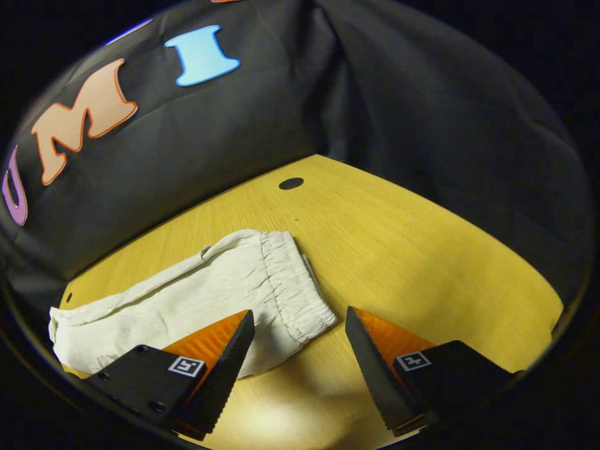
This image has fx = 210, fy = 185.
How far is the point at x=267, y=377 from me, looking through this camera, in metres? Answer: 0.118 m
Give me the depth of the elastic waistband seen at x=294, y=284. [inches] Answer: 6.8 in
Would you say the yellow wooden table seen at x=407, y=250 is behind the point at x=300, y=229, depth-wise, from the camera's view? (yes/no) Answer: no
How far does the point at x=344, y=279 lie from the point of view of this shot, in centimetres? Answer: 19.3 cm
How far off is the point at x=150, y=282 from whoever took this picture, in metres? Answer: 0.215 m
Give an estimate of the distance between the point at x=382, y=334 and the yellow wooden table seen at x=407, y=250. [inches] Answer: 5.3 in
